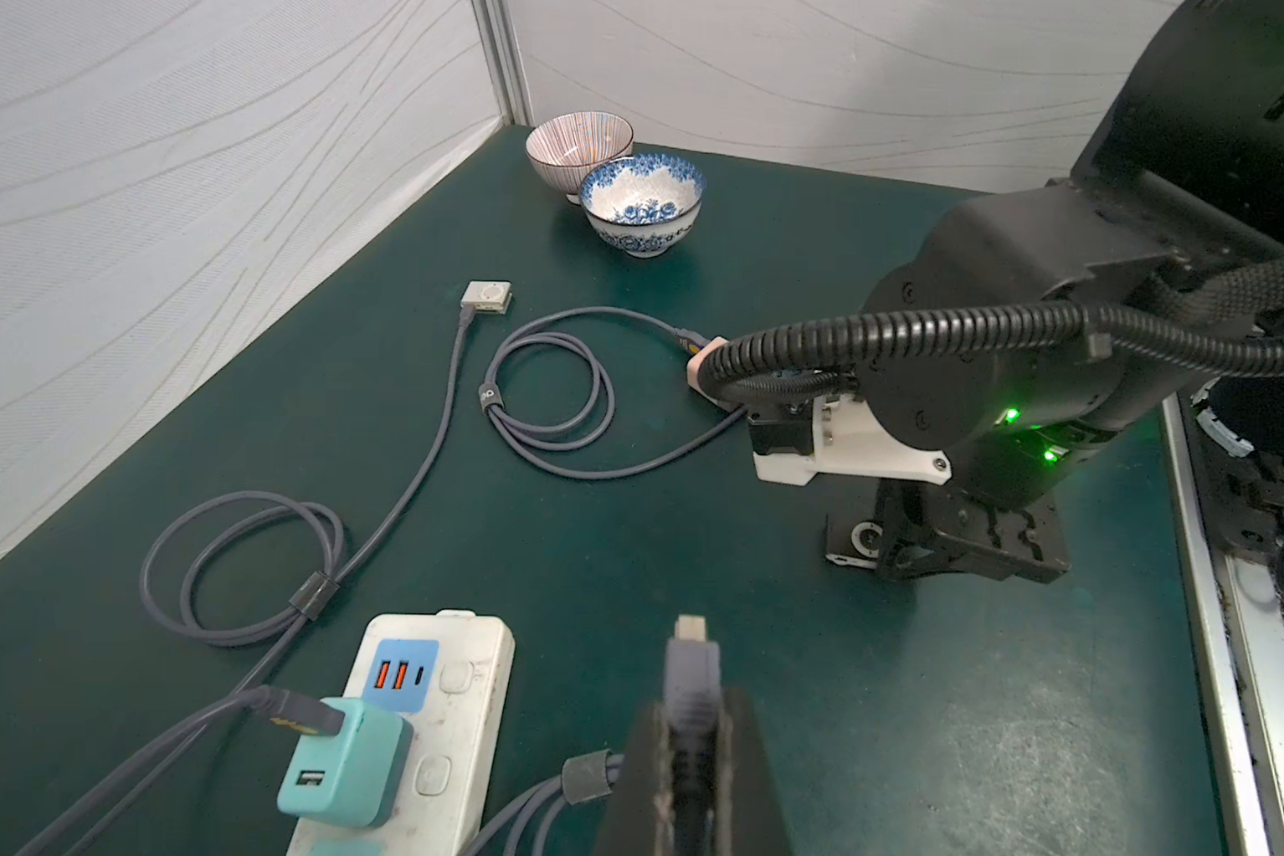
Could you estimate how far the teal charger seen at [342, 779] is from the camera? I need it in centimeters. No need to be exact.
Approx. 23 centimeters.
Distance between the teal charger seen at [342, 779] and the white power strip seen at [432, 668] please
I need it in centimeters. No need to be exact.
Approx. 7 centimeters.
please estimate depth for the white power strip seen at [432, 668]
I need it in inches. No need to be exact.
Approx. 12 inches.
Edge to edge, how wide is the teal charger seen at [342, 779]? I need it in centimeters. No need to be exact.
Approx. 5 centimeters.
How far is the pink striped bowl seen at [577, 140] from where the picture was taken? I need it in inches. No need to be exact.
Approx. 24 inches.
